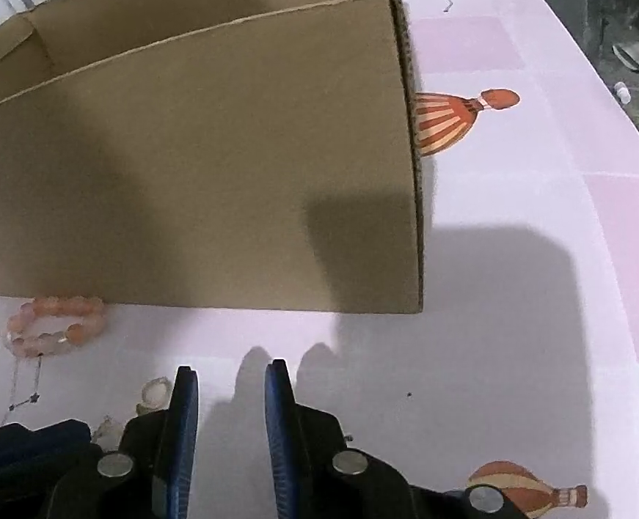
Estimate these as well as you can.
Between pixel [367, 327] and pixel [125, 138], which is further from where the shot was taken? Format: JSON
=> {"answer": "pixel [367, 327]"}
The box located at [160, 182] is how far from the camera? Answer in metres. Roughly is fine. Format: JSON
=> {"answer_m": 0.12}
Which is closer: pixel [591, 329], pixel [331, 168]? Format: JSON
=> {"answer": "pixel [331, 168]"}
